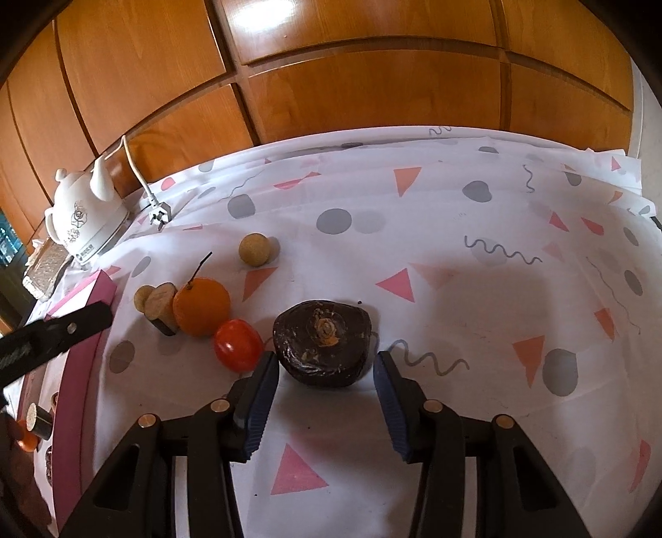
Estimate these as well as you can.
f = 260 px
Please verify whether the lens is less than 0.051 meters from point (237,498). no
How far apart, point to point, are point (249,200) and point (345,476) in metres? 0.238 meters
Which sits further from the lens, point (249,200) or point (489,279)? point (249,200)
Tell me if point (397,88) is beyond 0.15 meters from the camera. yes
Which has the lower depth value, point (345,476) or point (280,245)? point (345,476)
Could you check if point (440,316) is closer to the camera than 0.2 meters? yes
